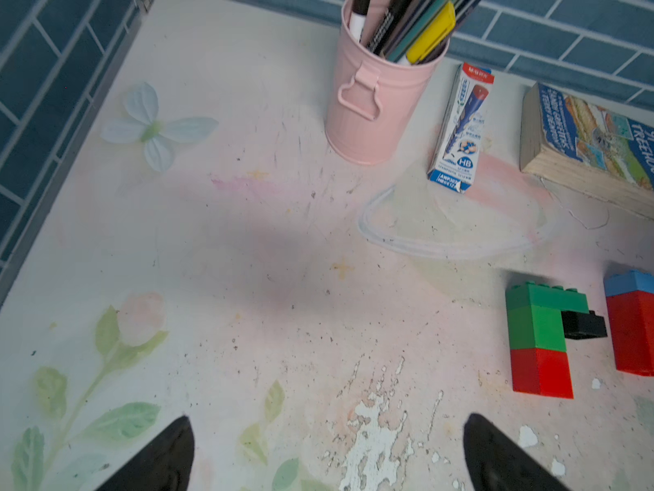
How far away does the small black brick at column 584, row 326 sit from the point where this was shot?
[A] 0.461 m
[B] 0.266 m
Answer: B
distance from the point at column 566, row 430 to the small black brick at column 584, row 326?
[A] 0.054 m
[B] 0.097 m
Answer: B
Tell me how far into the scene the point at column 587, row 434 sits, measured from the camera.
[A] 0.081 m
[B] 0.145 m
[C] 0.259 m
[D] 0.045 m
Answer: C
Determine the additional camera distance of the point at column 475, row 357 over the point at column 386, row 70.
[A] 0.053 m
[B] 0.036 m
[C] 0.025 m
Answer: B
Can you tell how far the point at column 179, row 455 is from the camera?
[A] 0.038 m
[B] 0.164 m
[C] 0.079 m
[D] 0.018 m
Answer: C
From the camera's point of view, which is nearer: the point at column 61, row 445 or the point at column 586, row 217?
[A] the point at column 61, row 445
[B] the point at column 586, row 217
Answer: A
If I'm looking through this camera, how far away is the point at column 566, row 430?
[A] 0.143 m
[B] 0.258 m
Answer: B
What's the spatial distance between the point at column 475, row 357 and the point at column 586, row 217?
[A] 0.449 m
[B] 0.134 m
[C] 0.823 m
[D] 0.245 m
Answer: D
